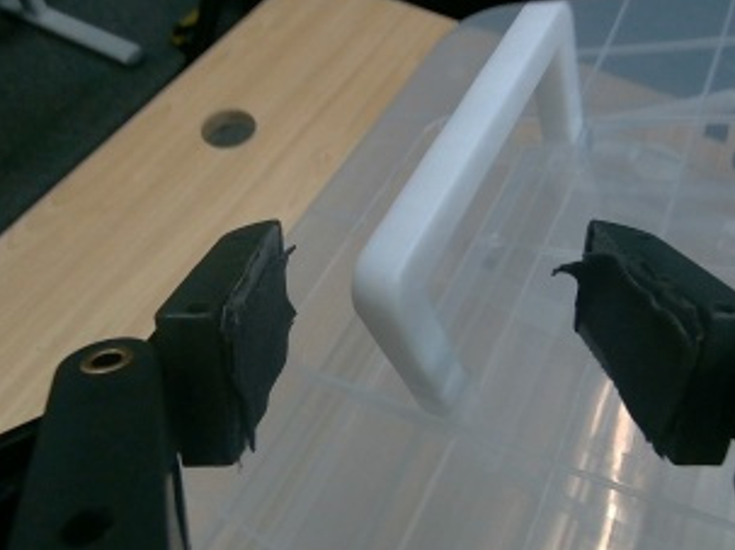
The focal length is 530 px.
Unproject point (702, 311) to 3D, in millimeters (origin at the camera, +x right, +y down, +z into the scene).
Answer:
(47, 5, 72)

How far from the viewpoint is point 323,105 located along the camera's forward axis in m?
0.50

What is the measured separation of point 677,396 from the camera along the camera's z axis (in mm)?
74

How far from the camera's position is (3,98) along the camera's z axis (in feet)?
4.71

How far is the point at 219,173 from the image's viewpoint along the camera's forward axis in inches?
18.07

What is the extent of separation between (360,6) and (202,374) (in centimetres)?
59.1

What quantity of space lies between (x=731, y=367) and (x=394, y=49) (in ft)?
1.74

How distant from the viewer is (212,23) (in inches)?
55.74

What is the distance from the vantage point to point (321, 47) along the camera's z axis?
21.36 inches

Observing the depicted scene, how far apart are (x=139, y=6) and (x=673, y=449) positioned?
6.341 ft

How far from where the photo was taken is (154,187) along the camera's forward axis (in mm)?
452

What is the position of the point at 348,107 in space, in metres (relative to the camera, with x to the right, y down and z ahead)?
(-0.018, -0.158, 0.497)

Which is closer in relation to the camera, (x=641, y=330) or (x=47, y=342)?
(x=641, y=330)

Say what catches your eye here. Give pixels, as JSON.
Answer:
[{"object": "handle", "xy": [416, 279]}]

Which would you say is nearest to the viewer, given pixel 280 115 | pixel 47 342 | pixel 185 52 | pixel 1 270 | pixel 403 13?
pixel 47 342

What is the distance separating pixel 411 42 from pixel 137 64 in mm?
1234

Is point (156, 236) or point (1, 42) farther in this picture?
point (1, 42)

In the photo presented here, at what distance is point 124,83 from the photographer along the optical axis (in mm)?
1467
